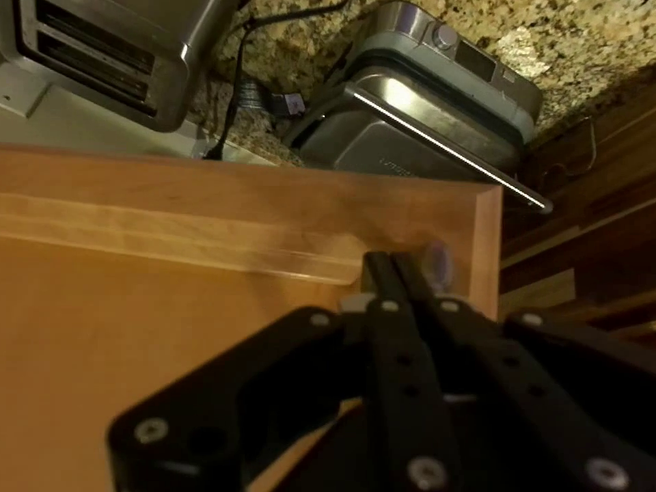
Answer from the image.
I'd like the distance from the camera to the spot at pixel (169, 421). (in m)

0.086 m

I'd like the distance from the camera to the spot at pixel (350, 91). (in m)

0.587 m

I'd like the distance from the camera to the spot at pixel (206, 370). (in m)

0.101 m

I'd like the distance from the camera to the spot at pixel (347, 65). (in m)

0.703 m

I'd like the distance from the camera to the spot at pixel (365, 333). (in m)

0.121 m

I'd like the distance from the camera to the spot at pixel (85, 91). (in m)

0.677 m

